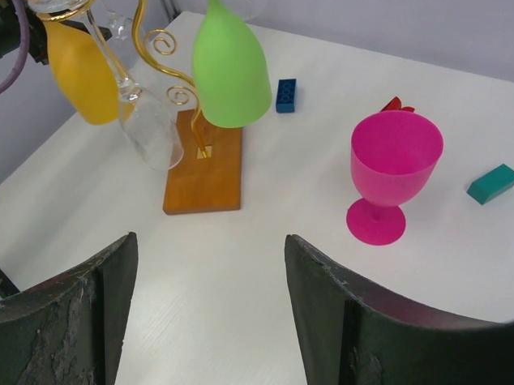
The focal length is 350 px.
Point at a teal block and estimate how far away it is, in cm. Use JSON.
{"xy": [495, 182], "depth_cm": 43.7}
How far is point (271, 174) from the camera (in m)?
0.553
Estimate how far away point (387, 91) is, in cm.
58.7
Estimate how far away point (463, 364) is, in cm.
4.7
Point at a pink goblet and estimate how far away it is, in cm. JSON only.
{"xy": [397, 142], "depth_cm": 37.5}
